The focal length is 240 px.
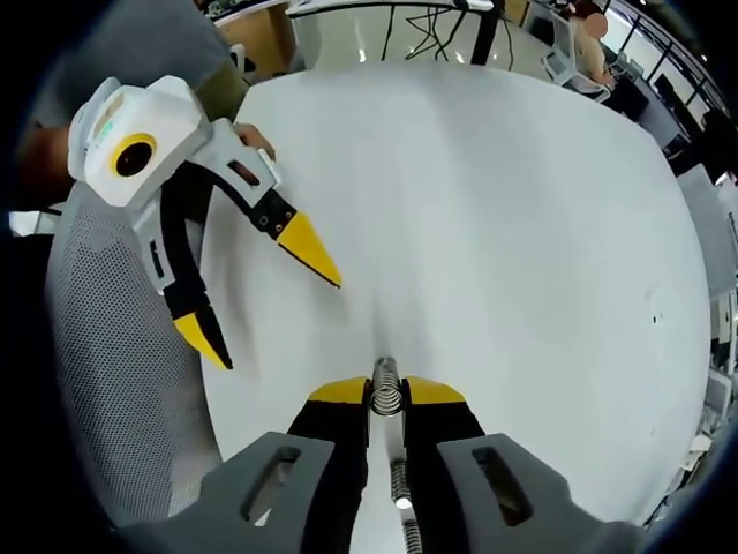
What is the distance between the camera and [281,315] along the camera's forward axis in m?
0.195

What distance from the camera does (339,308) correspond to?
0.197m

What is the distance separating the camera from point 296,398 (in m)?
0.177

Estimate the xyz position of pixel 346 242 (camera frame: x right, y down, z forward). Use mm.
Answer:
(-28, -25, 211)

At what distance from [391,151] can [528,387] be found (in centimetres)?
27.1

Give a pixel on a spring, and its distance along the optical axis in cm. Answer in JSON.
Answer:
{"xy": [386, 391], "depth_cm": 10.7}

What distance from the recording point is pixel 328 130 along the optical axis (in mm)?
250

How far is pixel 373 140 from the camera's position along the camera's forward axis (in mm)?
244

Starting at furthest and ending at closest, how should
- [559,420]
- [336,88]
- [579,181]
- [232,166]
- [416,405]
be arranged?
[336,88], [579,181], [559,420], [232,166], [416,405]

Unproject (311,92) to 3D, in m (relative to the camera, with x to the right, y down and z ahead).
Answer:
(-0.097, -0.259, 0.276)

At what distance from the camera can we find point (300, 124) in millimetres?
256

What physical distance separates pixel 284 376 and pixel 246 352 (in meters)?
0.042

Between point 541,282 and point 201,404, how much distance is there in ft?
1.215

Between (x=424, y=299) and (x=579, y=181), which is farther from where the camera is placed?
(x=579, y=181)

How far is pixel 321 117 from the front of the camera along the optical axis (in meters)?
0.258

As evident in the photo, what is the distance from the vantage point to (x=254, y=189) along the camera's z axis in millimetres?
123

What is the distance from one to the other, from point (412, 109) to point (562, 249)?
0.803ft

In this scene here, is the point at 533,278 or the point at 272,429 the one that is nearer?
the point at 272,429
